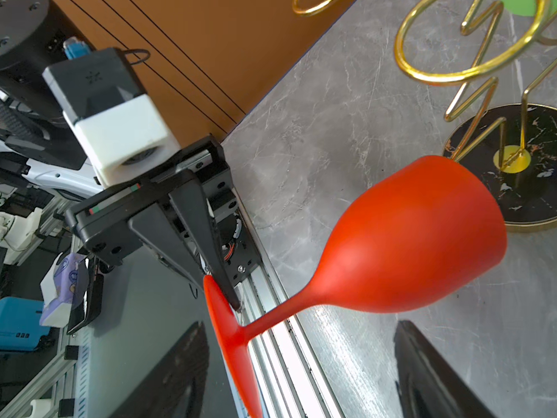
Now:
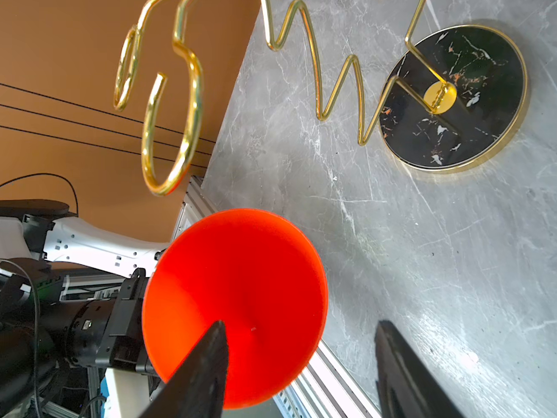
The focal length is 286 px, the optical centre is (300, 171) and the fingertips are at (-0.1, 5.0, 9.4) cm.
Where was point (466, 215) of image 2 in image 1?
[502, 272]
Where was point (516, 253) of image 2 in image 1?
[544, 323]
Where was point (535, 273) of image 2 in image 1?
out of view
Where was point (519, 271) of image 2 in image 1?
[543, 341]
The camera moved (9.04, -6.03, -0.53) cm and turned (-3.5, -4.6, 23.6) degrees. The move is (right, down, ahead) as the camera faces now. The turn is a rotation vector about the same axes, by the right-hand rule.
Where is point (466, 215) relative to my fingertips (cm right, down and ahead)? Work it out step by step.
In image 1: (502, 272)
Lens distortion: small
Without the rotation = (502, 272) rotated by (3.5, 4.6, -23.6) degrees = (558, 161)
Shift in x = 558 - 466 = 92 px
Pixels from centre = 558 - 300 = 258 px
Depth = (focal length * move right - pixels from centre * move ahead) / shift = (286 * 9.04 - 258 * (-0.53)) / 92 = (2585.44 - (-136.74)) / 92 = 2722.18 / 92 = 29.6 cm
Right of the camera: about 17.1 cm
Down from the camera: about 4.2 cm
From the fingertips = (right, down, depth) - fingertips = (17.1, 4.2, 29.6) - (-0.1, 5.0, 9.4) = (17.2, -0.8, 20.2) cm
Is that point where the fingertips would close? no
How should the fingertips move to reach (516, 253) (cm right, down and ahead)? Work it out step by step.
In image 1: (544, 323)
Lens distortion: small
Without the rotation = (544, 323) rotated by (3.5, 4.6, -23.6) degrees = (622, 193)
Shift in x = 622 - 516 = 106 px
Pixels from centre = 622 - 300 = 322 px
Depth = (focal length * move right - pixels from centre * move ahead) / shift = (286 * 9.04 - 322 * (-0.53)) / 106 = (2585.44 - (-170.66)) / 106 = 2756.1 / 106 = 26.0 cm
Right of the camera: about 19.7 cm
Down from the camera: about 7.0 cm
From the fingertips = (right, down, depth) - fingertips = (19.7, 7.0, 26.0) - (-0.1, 5.0, 9.4) = (19.8, 2.0, 16.6) cm
Is that point where the fingertips would close? no
